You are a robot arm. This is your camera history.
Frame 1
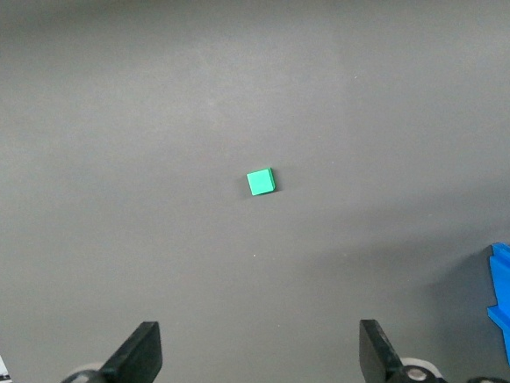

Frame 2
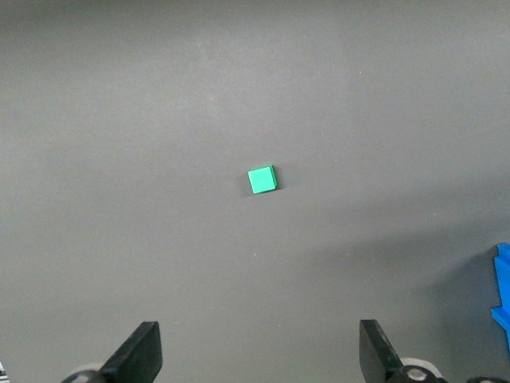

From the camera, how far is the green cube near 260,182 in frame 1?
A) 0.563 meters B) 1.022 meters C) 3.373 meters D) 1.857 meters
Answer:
A
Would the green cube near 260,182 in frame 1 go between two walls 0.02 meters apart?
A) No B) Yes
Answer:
A
